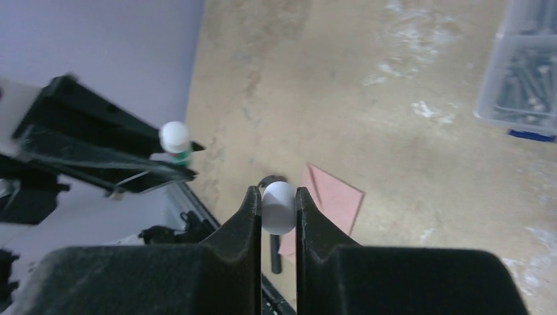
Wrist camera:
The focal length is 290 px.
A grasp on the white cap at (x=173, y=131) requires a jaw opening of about 2.0 cm.
